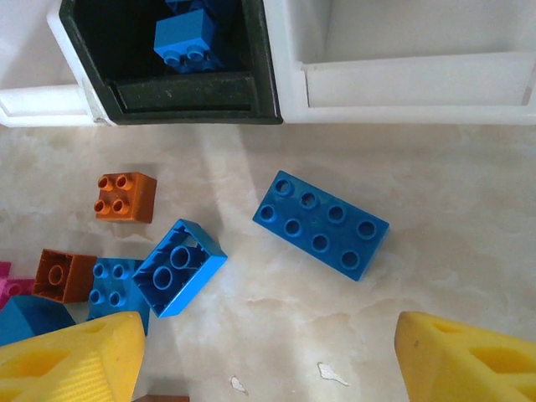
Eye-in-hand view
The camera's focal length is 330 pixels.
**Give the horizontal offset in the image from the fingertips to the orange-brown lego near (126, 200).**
92 millimeters to the left.

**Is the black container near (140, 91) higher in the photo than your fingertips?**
Yes.

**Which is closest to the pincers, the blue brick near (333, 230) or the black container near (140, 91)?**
The blue brick.

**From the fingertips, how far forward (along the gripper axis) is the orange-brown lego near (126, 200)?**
125 millimeters.

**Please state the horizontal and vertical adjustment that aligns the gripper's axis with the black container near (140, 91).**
78 millimeters to the left; 48 millimeters up.

